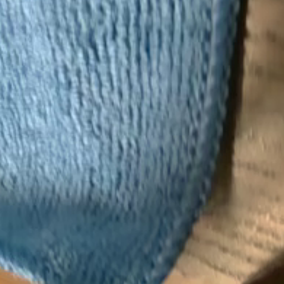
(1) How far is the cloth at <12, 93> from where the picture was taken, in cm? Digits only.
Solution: 9.3
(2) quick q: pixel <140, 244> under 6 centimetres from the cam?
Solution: no
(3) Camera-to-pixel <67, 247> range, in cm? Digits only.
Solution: 9.5
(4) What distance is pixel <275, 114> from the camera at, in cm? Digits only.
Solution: 7.0
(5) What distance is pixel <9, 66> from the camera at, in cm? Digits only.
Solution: 9.0
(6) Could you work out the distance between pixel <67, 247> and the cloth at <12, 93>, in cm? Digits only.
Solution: 3.2
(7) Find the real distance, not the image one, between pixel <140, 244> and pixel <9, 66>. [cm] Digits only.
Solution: 4.2
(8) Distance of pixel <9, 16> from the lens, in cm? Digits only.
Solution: 8.5
